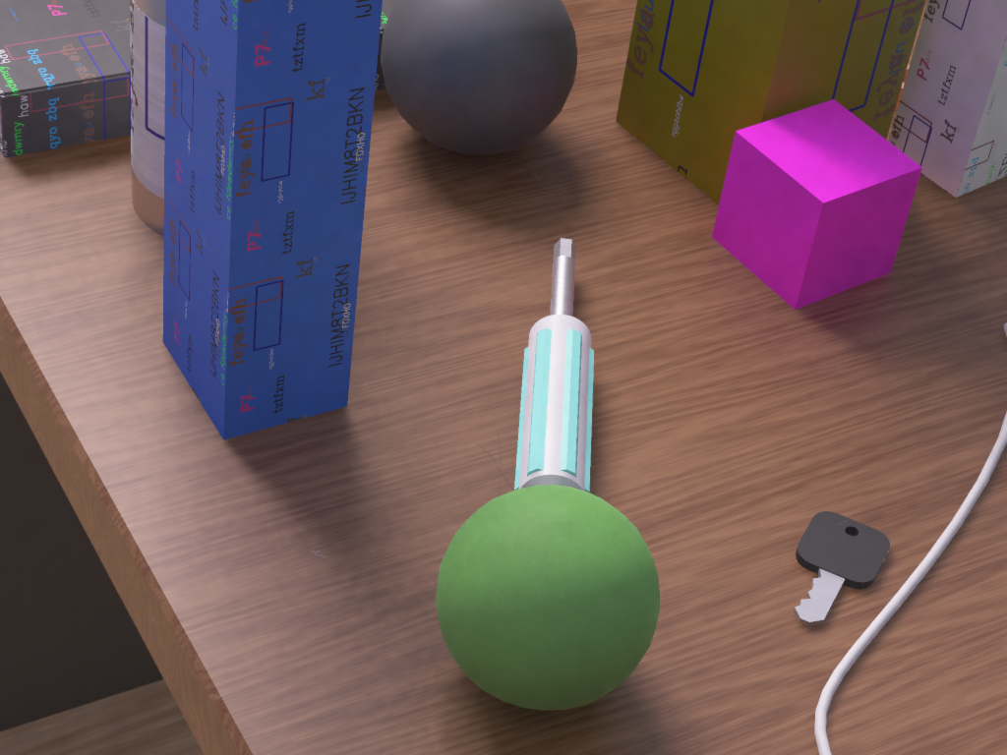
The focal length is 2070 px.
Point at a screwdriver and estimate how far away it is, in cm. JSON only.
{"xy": [557, 389], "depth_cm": 59.9}
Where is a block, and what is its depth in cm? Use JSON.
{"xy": [814, 203], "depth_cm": 64.8}
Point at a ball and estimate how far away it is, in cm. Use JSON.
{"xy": [548, 598], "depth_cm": 49.7}
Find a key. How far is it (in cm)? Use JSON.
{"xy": [837, 561], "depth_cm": 58.3}
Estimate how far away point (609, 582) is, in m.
0.501
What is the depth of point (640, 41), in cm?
71.5
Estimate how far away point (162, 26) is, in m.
0.613
